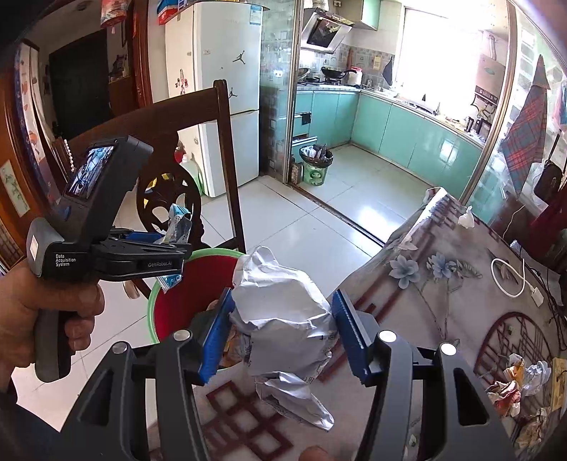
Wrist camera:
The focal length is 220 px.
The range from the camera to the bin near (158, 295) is 339 mm.
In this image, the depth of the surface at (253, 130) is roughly 1521 mm.
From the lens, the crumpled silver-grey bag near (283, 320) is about 95 mm away.
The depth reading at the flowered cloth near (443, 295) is 271 mm.
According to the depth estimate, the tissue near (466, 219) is 389 mm from the camera.
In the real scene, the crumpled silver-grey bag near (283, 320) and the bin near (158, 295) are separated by 342 mm, point to point.
